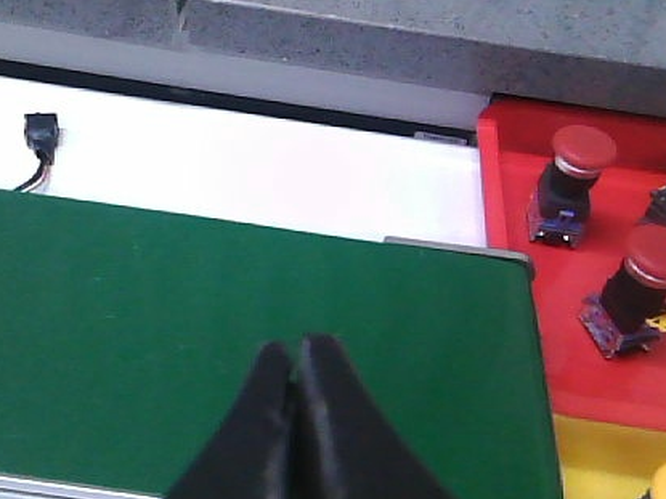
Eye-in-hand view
Work out how far the spot at (531, 21) is from the camera's viewpoint.
Answer:
0.533 metres
Need to know how much deeper the spot at (570, 26) is than the spot at (339, 361).
Answer:
0.429 metres
Please report the distance between the lens and the spot at (459, 400).
Answer:
0.358 metres
Distance of the spot at (20, 154) relative to the spot at (459, 400)?
Answer:
0.337 metres
I want to know how far the spot at (341, 20) is from the camera.
Answer:
0.507 metres
what's the real distance the spot at (531, 21) to the spot at (570, 26)
Answer:
0.026 metres
What's the distance from my viewpoint to the spot at (20, 154)?
Answer:
0.520 metres
Checking: how far is the spot at (594, 84) from my camera right now?
Answer:
0.525 metres
